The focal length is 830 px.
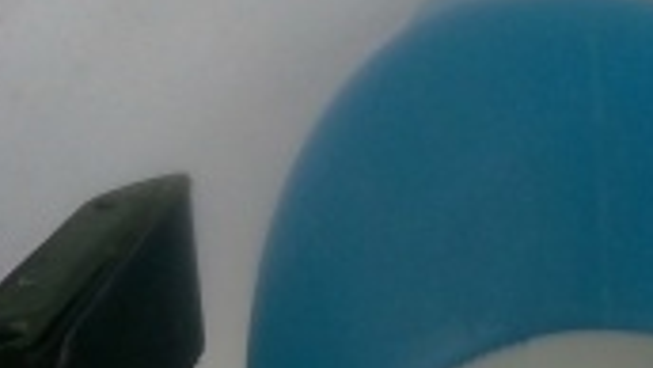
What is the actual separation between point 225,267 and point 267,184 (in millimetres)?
26

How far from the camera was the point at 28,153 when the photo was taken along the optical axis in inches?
8.77

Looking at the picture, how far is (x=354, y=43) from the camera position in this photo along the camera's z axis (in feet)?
0.668

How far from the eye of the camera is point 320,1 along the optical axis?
202mm

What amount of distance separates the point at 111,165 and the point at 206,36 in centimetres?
4.3

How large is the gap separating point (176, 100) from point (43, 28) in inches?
1.46

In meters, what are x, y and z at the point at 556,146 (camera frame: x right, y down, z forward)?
(0.021, -0.003, 0.073)

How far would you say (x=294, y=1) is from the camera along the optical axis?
0.202 meters

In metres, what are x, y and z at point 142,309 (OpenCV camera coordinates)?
(-0.020, 0.014, 0.095)

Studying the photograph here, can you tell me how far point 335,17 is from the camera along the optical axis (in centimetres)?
20.2

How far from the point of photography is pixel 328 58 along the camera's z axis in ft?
0.674

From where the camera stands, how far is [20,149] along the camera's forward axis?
22.3cm

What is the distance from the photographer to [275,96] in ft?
0.690

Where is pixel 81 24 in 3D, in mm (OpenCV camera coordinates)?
(-60, -40, 211)

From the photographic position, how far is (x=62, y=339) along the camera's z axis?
7.8cm
